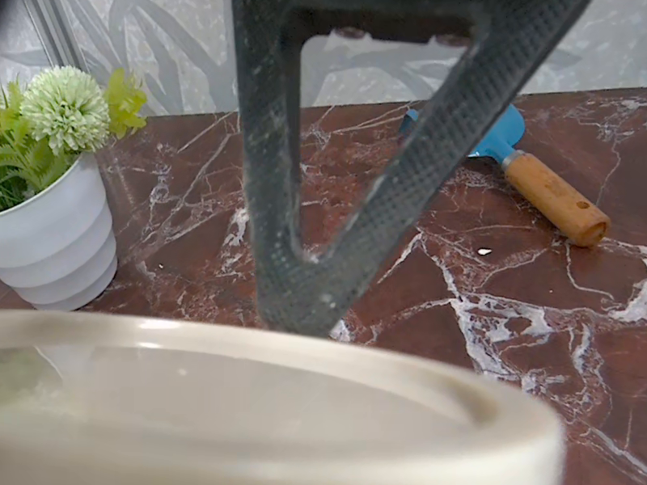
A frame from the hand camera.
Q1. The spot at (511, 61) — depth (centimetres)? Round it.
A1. About 11 centimetres.

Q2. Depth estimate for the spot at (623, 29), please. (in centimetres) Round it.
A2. That's 59 centimetres.

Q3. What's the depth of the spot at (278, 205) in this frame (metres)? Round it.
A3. Roughly 0.12 metres.

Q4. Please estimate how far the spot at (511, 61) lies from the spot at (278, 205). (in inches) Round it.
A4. 2 inches or so.

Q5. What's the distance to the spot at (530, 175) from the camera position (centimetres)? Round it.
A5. 46 centimetres or so.

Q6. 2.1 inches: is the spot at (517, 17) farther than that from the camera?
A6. yes

